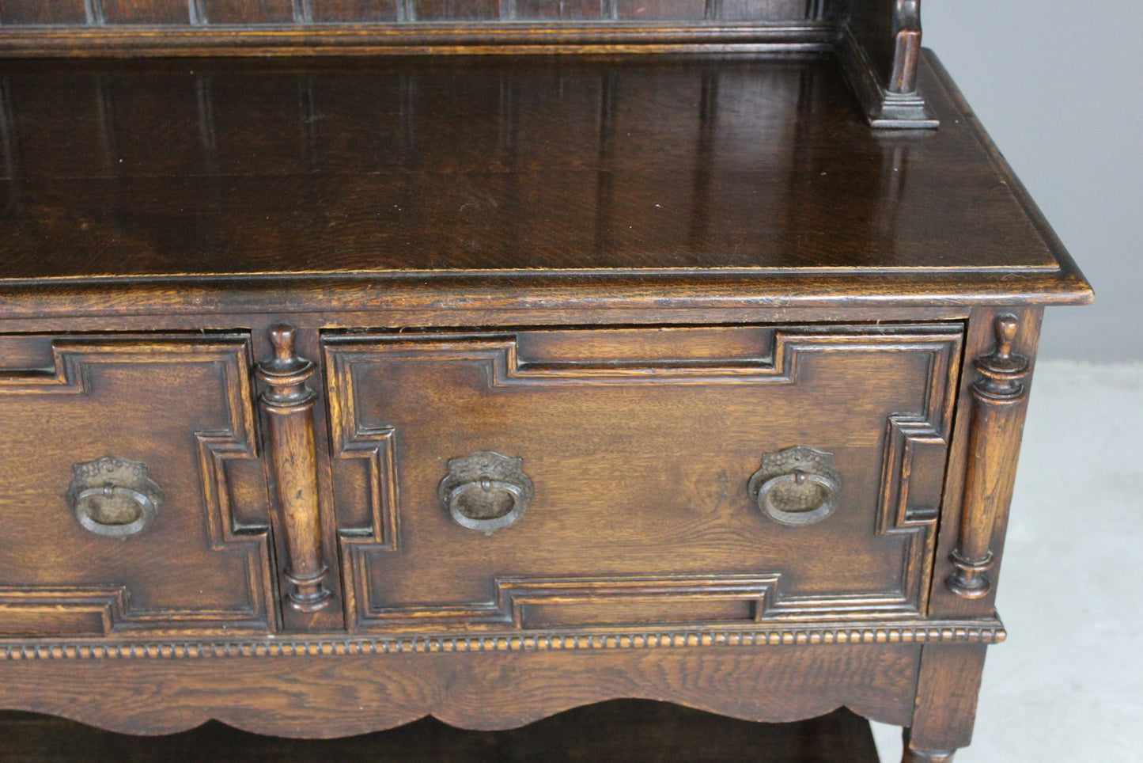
Question: How wide is the brass hardware at 486,491, so I know how far to open the claw? (in cm) No need to be exact.
Answer: Around 8 cm.

Question: Measure the dresser drawer at 640,475 for me, longest side. (in cm) No need to be exact.
Answer: Around 47 cm.

Question: How long would the wooden post at 989,459 be if I held it up to a ruler? (in cm) No need to be exact.
Answer: Around 22 cm.

